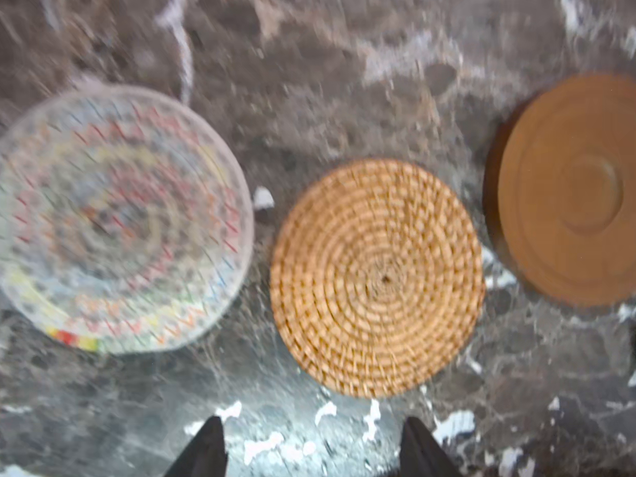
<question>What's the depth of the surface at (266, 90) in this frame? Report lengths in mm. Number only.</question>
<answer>155</answer>
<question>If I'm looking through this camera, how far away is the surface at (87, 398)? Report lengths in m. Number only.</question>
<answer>0.149</answer>
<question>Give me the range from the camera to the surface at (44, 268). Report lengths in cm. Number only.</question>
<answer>13.7</answer>
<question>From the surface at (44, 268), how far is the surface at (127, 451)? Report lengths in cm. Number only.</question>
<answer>8.4</answer>
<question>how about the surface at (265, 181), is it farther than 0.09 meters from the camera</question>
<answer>yes</answer>
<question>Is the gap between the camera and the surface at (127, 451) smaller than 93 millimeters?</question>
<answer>no</answer>
